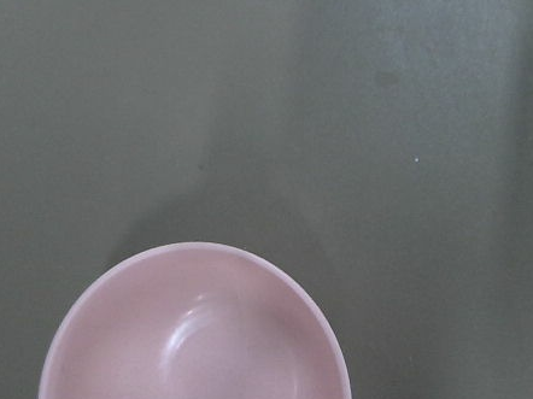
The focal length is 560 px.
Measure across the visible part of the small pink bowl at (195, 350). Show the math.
Physical size ≈ 12.5 cm
Edge pixels: (51, 347), (339, 347)
Size in pixels = 339 − 51 = 288 px
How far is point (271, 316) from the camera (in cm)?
28.3
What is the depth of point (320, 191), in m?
0.299
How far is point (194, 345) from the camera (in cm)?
28.6
